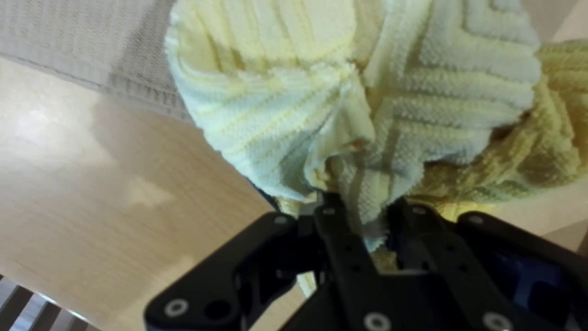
From the viewpoint of this photo, the spot at pixel (152,215) is 28 centimeters away.
When the spot at pixel (367,181) and the spot at pixel (115,92) are compared by camera distance, the farther is the spot at pixel (115,92).
For the spot at pixel (58,272) versus the spot at pixel (387,175), the deeper object is the spot at pixel (58,272).
The scene depth at the spot at pixel (3,190) is 24 centimeters.
